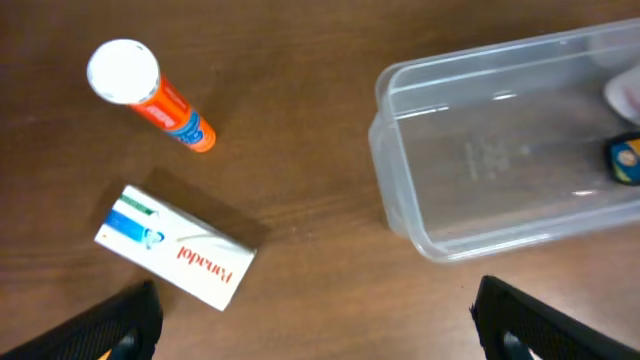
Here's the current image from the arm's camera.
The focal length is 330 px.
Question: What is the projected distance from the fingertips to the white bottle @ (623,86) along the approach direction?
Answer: 24.3 cm.

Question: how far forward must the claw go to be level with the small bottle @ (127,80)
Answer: 10.4 cm.

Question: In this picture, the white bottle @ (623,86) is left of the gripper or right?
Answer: Right.

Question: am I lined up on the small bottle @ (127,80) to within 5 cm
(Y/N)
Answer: N.

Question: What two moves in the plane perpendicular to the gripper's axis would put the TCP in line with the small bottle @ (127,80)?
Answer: 10.0 cm left, 4.5 cm up.

